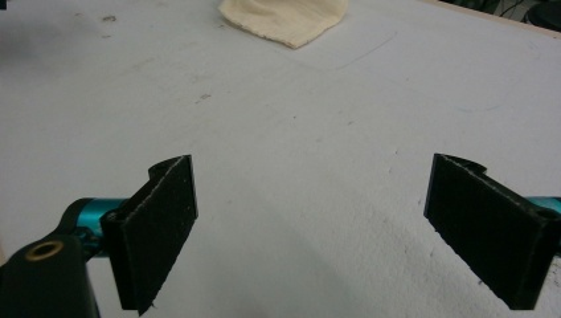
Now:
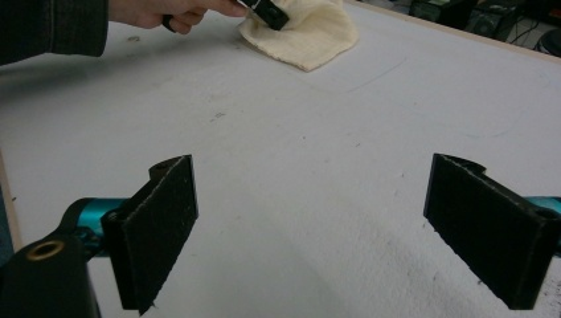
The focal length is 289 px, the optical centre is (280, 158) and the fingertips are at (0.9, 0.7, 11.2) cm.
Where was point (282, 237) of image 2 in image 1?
[275, 220]
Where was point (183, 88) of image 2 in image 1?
[165, 69]
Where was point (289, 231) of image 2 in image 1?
[282, 213]
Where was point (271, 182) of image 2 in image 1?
[262, 164]
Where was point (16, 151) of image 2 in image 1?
out of view
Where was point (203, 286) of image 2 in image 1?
[198, 276]
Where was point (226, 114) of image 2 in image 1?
[212, 95]
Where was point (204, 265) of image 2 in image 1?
[197, 254]
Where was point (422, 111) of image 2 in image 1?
[414, 87]
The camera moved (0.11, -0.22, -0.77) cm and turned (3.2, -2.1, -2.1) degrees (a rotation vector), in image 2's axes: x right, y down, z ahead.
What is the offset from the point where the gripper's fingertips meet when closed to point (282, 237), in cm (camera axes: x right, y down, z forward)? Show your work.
Same point in image 1: (275, 220)
Lens distortion: small
Without the rotation = (275, 220) rotated by (-3.2, 2.1, 2.1) degrees = (283, 237)
Disparity in x = 283 - 282 = 1 px, too small to triangulate
Depth by eye ≈ 17.4 cm
Right of the camera = (x - centre x) × depth / focal length = (282 - 280) × 17.4 / 289 = 0.1 cm
Down from the camera = (y - centre y) × depth / focal length = (237 - 158) × 17.4 / 289 = 4.8 cm
From the fingertips = (right, down, depth) - fingertips = (0.1, 4.8, 17.4) - (0.9, 0.7, 11.2) = (-0.8, 4.1, 6.2) cm
Is that point where the fingertips would close? no
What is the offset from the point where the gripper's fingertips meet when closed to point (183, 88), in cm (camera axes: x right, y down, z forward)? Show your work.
Same point in image 1: (165, 69)
Lens distortion: small
Without the rotation = (165, 69) rotated by (-3.2, 2.1, 2.1) degrees = (182, 84)
Disparity in y = 84 - 88 = -4 px, too small to triangulate
Depth by eye ≈ 30.3 cm
Right of the camera = (x - centre x) × depth / focal length = (183 - 280) × 30.3 / 289 = -10.2 cm
Down from the camera = (y - centre y) × depth / focal length = (88 - 158) × 30.3 / 289 = -7.3 cm
From the fingertips = (right, down, depth) - fingertips = (-10.2, -7.3, 30.3) - (0.9, 0.7, 11.2) = (-11.1, -8.0, 19.1) cm
Is that point where the fingertips would close? no
